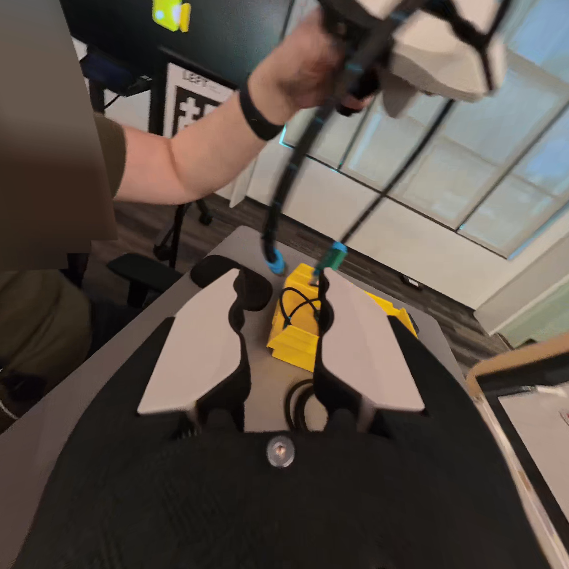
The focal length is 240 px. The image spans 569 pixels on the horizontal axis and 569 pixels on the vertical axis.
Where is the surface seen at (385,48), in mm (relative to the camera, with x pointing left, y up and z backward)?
(-58, 135, -137)

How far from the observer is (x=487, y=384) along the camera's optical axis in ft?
1.247

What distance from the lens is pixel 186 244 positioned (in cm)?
183.6

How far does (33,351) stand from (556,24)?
363.6cm

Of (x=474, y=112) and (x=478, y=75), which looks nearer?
(x=478, y=75)

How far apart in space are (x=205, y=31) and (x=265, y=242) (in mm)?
1579

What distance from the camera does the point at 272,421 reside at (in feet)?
1.182

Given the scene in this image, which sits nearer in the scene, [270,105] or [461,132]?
[270,105]

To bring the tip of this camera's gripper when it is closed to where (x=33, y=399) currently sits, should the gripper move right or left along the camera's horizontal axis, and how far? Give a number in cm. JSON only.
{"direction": "left", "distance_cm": 33.7}

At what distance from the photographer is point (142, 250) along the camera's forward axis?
5.309 ft

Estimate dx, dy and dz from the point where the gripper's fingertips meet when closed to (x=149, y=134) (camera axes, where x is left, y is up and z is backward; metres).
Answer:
(0.191, 0.207, -0.196)

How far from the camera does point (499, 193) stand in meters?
2.520

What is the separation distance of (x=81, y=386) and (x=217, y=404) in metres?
0.345

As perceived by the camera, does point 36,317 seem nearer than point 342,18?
No

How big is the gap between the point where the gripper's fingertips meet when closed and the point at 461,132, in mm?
3160

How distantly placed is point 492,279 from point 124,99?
4.525 m

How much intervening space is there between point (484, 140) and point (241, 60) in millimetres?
2481

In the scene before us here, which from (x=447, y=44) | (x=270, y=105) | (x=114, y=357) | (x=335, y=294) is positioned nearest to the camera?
(x=335, y=294)

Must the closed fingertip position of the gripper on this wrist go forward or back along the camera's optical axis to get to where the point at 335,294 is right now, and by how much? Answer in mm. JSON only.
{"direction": "back", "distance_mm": 39}

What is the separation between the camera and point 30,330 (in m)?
0.312

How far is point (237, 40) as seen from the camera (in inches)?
44.11

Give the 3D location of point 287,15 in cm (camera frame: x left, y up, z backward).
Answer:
(-1.1, 117.5, -104.3)

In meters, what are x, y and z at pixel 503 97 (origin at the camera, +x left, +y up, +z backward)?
(-1.979, 1.690, -2.152)

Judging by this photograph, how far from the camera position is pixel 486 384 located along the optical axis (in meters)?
0.381

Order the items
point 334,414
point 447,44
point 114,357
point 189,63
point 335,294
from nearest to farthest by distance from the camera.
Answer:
point 334,414, point 335,294, point 447,44, point 114,357, point 189,63

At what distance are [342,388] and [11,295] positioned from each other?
412 mm

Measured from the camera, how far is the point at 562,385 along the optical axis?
31.9 centimetres
